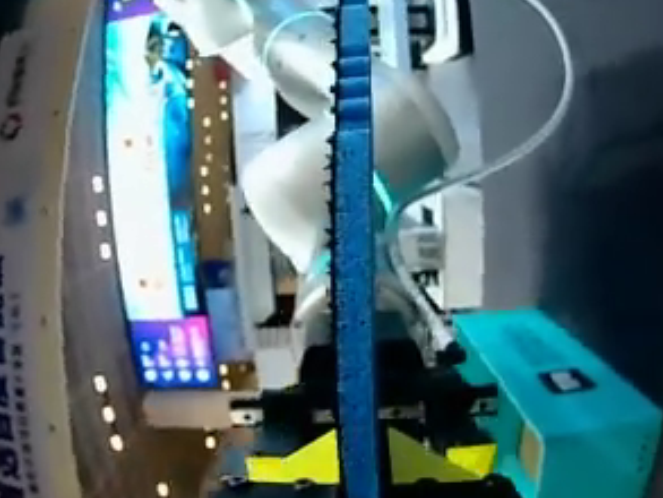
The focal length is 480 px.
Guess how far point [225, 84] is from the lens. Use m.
6.36
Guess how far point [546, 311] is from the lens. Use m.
0.67
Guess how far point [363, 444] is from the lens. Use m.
0.08
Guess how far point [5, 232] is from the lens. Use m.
4.89
